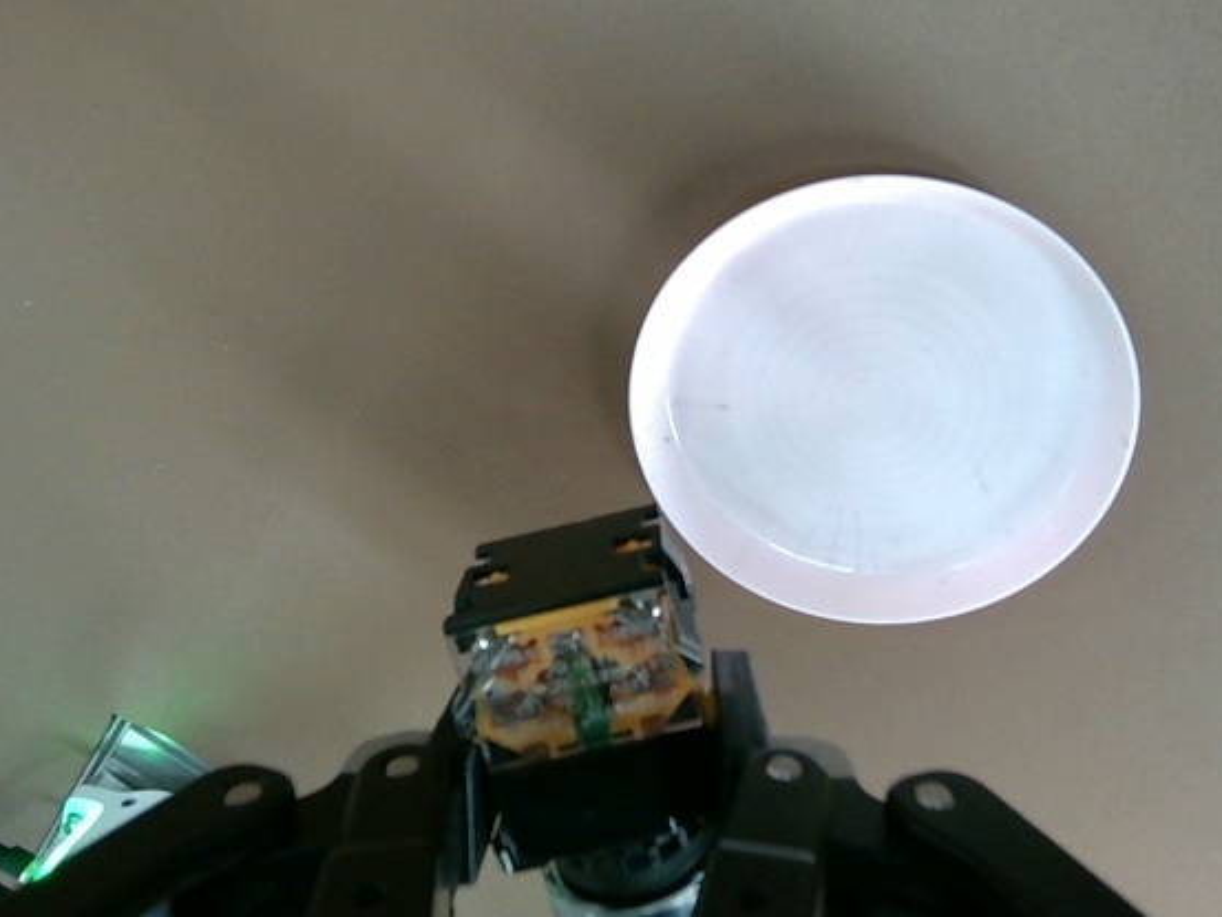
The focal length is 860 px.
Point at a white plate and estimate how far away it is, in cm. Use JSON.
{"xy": [887, 385], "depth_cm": 32.8}
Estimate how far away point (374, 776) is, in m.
0.114
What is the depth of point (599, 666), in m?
0.139
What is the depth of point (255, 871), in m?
0.102
